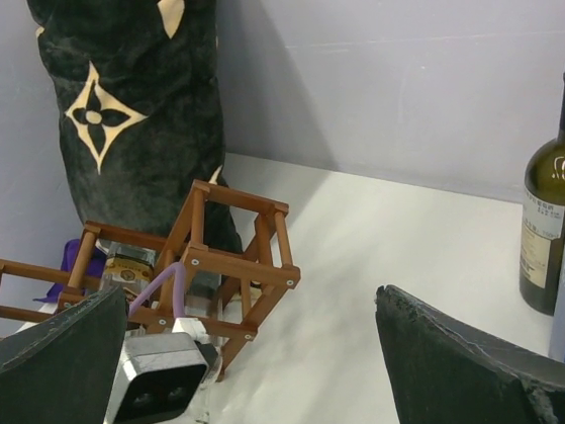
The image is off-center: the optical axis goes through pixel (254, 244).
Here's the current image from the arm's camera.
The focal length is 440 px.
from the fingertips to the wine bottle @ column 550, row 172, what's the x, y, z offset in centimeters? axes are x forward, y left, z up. (23.8, -26.6, 8.1)
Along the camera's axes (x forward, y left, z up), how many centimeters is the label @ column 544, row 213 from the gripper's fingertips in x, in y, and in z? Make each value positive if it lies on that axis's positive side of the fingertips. (25.3, -27.1, 4.6)
